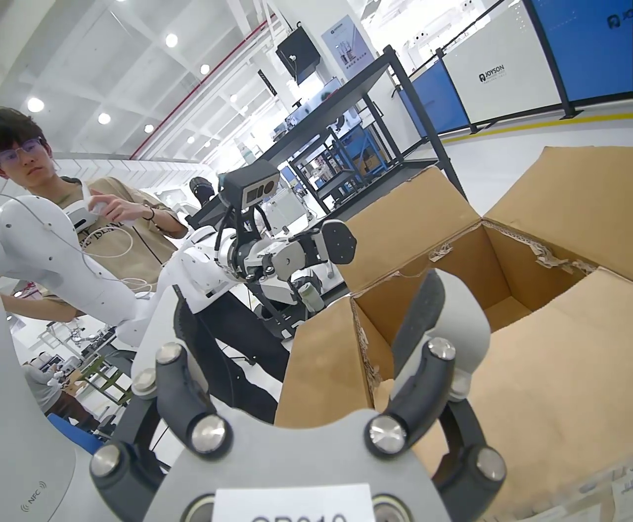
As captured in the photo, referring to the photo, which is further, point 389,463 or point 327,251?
point 327,251

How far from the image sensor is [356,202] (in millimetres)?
958

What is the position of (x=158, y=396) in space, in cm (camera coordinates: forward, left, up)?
(6.8, 4.3, -3.9)

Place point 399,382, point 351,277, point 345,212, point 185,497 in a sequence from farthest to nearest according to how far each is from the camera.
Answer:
1. point 345,212
2. point 351,277
3. point 399,382
4. point 185,497

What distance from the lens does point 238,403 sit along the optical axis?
3.029 feet

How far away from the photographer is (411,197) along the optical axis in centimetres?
38.6

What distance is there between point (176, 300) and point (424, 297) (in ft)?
0.328

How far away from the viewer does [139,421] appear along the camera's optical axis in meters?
0.069

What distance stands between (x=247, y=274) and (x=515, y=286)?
40.1cm

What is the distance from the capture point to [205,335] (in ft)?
2.672

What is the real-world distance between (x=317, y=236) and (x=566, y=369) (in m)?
0.253

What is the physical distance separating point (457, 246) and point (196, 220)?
2.344 feet

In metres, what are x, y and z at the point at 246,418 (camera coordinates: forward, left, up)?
(0.064, 0.017, -0.042)

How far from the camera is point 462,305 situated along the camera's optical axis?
7.9cm

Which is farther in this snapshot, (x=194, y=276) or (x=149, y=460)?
(x=194, y=276)

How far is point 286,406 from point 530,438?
0.238 meters

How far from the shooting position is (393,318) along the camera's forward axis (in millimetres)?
418

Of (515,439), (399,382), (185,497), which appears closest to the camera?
(185,497)

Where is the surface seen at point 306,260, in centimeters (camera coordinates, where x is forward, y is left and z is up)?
(32.3, 0.4, -0.2)

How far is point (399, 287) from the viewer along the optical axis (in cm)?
39.3

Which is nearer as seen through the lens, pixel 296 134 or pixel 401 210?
pixel 401 210

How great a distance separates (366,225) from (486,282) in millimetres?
217

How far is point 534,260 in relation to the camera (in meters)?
0.259
